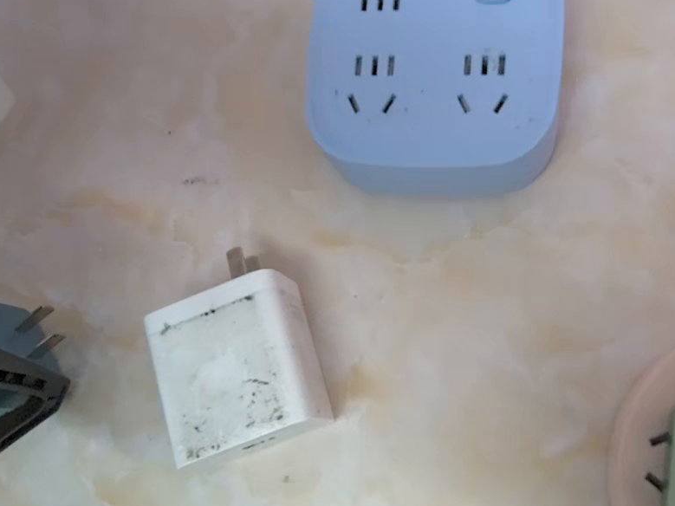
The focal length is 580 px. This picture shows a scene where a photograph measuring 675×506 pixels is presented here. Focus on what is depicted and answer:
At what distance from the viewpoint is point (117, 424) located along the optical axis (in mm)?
267

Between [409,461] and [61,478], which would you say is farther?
[61,478]

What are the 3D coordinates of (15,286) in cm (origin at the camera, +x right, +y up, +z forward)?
(-14.0, -1.7, 30.2)

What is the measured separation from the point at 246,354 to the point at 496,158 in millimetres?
112

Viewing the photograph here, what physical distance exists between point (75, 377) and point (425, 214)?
0.542 ft

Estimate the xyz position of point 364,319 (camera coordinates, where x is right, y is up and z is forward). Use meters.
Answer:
(0.012, -0.026, 0.242)

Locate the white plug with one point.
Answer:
(237, 363)

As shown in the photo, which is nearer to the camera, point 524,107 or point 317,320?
point 524,107

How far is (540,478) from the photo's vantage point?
0.201 m

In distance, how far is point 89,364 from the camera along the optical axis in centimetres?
27.9

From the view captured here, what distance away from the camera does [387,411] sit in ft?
0.749

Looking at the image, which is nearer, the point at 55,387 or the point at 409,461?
the point at 409,461

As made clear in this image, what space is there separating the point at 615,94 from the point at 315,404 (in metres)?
0.167

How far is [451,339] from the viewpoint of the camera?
228mm

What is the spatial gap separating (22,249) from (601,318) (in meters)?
0.259

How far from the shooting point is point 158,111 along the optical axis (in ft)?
0.992

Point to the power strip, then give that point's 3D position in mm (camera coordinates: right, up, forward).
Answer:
[438, 49], at (40, 70, 230)

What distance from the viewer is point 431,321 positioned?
0.762ft

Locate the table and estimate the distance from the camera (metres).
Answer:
[543, 257], 0.224 metres

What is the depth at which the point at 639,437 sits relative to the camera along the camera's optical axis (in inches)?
6.66
